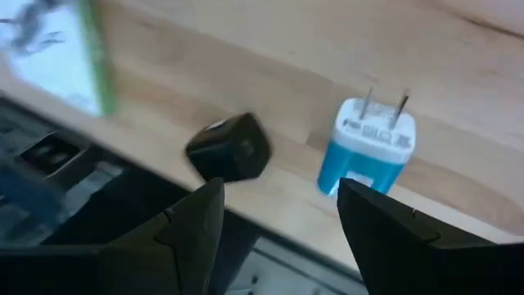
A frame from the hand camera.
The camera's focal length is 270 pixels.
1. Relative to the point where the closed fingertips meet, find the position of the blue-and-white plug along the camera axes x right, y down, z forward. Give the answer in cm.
(3.5, -1.8, 0.3)
